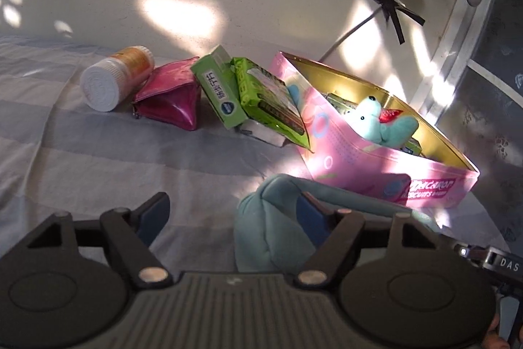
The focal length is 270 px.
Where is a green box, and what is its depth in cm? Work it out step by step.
Position in the image: (213, 72)
Edge pixels: (206, 55), (243, 121)
Apparent size = √((243 - 206)² + (121 - 55)²) = 76 px
True size ≈ 7.7 cm
Depth = focal length × true size / apparent size = 270 × 7.7 / 76 = 27.4 cm
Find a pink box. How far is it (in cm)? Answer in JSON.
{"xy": [344, 160], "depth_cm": 23.1}
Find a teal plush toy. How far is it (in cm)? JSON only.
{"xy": [392, 134], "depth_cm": 29.9}
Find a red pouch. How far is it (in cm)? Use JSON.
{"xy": [169, 98], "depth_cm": 27.1}
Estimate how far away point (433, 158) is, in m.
0.398
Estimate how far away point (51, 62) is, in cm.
31.0
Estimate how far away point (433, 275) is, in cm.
5.0
